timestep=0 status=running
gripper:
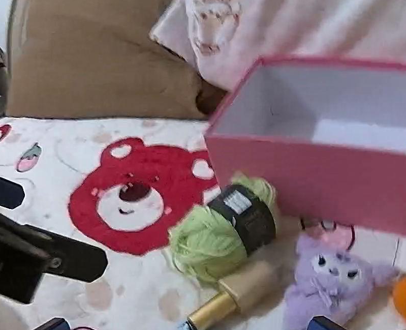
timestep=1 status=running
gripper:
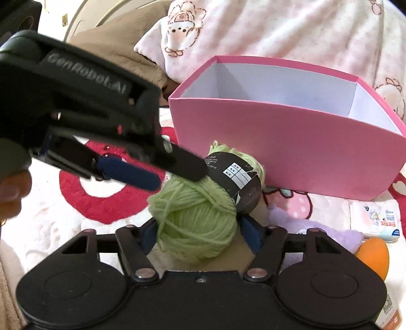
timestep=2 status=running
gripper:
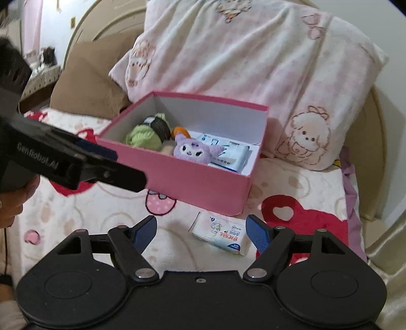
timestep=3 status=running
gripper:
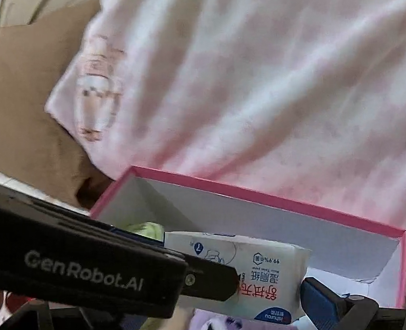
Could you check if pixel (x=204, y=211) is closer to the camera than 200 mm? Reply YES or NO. NO
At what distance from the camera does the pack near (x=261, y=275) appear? Approx. 127 mm
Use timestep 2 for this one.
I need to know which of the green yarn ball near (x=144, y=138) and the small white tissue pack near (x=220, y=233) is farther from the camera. The green yarn ball
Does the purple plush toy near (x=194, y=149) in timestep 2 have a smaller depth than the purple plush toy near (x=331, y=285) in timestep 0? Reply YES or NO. NO
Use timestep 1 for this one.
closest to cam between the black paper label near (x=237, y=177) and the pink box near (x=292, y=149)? The black paper label
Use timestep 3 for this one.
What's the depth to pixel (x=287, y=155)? Approx. 272 mm
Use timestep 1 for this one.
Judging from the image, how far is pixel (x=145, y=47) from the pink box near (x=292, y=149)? Approx. 391 mm
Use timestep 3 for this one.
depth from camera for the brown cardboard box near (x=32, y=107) Approx. 452 mm
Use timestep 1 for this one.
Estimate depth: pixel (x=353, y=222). Approx. 156 mm
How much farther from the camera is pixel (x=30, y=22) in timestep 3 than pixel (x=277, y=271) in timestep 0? 257 mm
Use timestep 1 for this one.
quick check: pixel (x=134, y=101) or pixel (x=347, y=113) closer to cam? Pixel (x=134, y=101)
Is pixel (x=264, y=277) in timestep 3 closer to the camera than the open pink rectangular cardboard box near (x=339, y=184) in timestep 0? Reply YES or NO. YES
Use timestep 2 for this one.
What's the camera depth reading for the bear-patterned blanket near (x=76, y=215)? Approx. 304 mm
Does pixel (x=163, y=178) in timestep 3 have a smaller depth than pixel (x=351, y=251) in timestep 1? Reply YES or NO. NO
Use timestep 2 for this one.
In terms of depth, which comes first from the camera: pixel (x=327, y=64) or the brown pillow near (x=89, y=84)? Pixel (x=327, y=64)
